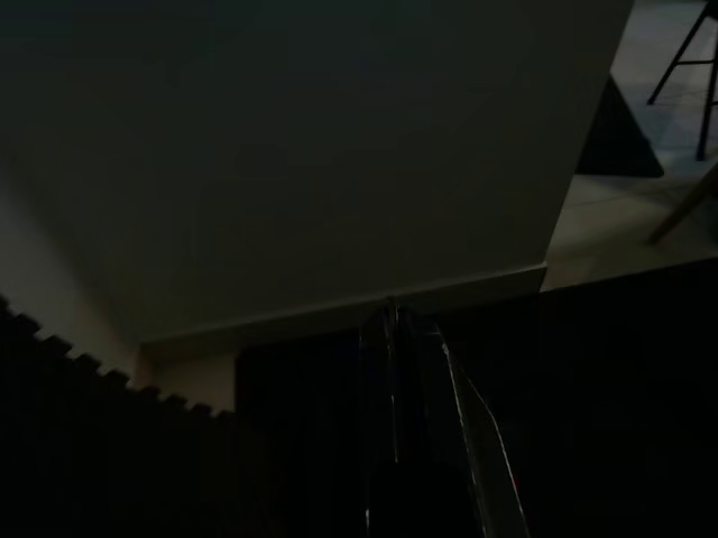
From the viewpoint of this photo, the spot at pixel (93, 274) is 31 inches away.
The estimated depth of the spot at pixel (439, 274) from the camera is 37 inches.
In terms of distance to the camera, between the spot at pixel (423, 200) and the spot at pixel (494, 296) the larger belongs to the spot at pixel (494, 296).
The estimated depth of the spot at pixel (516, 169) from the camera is 32 inches.
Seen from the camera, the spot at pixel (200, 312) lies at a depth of 35 inches.
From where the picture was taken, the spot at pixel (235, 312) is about 35 inches away.
